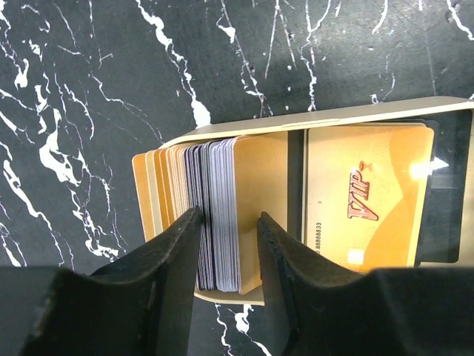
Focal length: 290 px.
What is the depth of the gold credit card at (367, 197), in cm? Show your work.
Actual span ≈ 5.7 cm
Edges: (307, 196), (423, 198)
Span in the image = sqrt((423 - 307)^2 + (198 - 196)^2) = 116 px
Distance = focal length * actual span / span in the image = 290 * 5.7 / 116 = 14.2 cm
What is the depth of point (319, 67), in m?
0.156
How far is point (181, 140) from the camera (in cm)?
14.4
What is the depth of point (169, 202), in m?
0.148
